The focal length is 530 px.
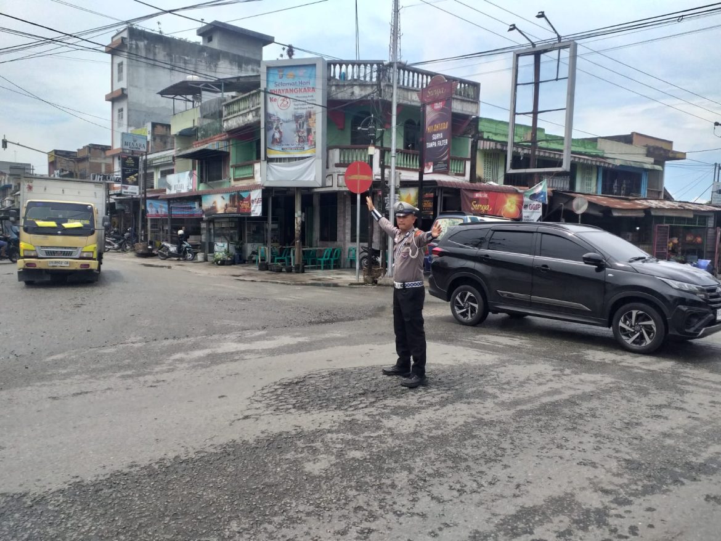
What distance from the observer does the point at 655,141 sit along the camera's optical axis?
104 feet

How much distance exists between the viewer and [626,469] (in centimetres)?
367

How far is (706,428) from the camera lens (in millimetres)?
4484

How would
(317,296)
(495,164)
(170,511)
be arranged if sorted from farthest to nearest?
(495,164)
(317,296)
(170,511)

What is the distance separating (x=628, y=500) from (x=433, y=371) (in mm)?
2950

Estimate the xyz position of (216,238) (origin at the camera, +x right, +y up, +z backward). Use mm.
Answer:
(-6674, 1472, -24641)

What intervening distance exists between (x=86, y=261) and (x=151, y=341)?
24.1 feet

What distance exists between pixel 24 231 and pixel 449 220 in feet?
37.5

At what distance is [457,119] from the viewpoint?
22.1m

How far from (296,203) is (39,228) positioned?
28.4 ft

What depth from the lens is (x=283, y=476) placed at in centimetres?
353

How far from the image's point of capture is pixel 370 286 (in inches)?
620

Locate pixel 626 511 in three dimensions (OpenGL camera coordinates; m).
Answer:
(1.58, -1.43, -3.16)

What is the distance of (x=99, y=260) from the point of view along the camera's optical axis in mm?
15125

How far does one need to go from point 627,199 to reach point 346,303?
16743 mm

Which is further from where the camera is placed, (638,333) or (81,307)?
(81,307)

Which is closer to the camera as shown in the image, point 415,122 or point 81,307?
point 81,307

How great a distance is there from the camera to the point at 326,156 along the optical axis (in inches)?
779

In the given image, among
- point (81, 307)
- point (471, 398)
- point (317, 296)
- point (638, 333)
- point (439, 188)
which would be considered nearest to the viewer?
point (471, 398)

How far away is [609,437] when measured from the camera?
4.23 m

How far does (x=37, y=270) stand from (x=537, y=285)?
12317mm

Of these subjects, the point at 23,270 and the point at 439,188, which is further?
the point at 439,188

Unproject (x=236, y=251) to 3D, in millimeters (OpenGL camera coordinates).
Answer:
(-5464, 854, -23375)
